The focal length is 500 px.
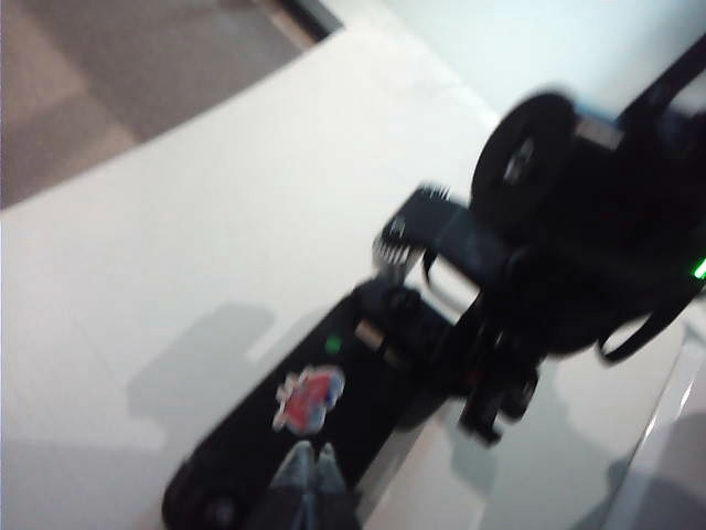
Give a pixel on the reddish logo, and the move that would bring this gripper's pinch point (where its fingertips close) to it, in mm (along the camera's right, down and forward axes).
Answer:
[310,398], offset (-23, 43, 213)

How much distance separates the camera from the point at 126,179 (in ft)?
1.219

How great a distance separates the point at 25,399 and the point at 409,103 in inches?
16.41

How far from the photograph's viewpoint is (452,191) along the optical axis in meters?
0.479

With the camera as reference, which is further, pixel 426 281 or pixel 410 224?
pixel 426 281

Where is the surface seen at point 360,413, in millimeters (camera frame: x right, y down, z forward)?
(-1, 92, 313)

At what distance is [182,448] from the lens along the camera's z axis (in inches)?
11.73

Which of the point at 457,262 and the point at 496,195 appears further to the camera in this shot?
the point at 457,262

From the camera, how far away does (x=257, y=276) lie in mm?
368

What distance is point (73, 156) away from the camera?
1.210 metres

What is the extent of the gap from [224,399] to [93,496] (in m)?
0.085

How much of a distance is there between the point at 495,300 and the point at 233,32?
1600 mm

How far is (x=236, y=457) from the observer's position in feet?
0.893

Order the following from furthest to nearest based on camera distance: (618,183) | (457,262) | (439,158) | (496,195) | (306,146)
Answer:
1. (439,158)
2. (306,146)
3. (457,262)
4. (496,195)
5. (618,183)

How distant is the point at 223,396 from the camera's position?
12.58 inches

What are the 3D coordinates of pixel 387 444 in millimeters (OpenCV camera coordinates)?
(17, 120, 340)

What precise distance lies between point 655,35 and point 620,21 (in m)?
0.076

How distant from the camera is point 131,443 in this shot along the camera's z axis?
0.291m
